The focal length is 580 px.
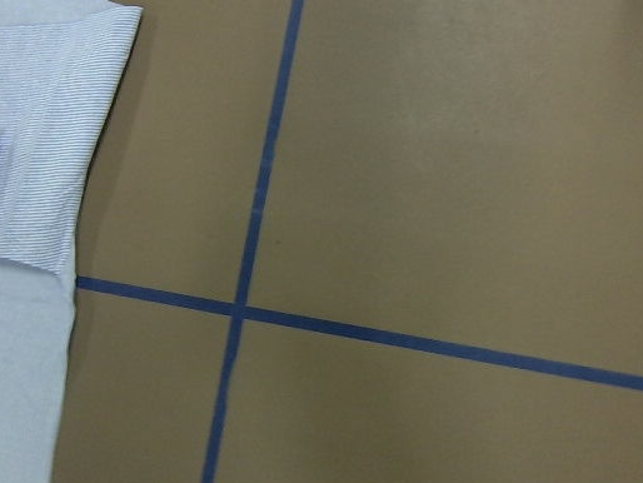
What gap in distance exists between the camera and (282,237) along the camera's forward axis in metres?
0.445

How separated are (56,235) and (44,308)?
0.191 feet

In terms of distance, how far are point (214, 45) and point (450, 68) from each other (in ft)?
0.623

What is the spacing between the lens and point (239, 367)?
0.439 metres

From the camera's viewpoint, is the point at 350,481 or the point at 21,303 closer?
the point at 350,481

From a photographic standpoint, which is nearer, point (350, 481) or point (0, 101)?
point (350, 481)

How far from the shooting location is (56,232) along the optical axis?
1.495 ft

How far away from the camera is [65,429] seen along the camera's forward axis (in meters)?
0.450

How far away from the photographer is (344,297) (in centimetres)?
43.5

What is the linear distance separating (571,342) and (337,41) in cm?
28.8

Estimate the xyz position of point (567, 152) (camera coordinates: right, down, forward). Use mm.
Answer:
(183, -67, 426)

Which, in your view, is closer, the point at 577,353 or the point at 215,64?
the point at 577,353

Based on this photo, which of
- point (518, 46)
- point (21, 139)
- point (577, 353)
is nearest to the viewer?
point (577, 353)

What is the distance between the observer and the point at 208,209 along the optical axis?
45.4cm

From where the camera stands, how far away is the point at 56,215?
1.494 ft

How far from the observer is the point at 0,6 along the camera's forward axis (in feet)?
1.619

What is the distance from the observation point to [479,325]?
42.2 centimetres

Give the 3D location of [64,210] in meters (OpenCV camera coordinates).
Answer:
(-0.201, -0.024, 0.456)

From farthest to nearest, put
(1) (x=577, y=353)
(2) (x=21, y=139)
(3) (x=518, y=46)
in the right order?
1. (2) (x=21, y=139)
2. (3) (x=518, y=46)
3. (1) (x=577, y=353)

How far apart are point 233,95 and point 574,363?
32.7 cm

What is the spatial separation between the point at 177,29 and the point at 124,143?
0.103 metres

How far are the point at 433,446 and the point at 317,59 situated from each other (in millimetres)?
306

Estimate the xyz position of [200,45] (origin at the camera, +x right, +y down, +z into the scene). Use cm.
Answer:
(-9.8, -15.9, 46.9)
